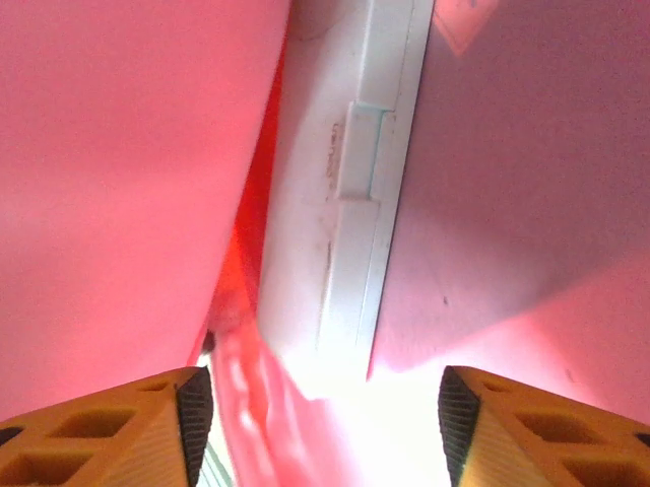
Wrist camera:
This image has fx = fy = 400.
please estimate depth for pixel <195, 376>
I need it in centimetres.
8.5

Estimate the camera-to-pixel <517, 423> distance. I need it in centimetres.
6.6

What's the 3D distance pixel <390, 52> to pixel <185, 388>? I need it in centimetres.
10.2

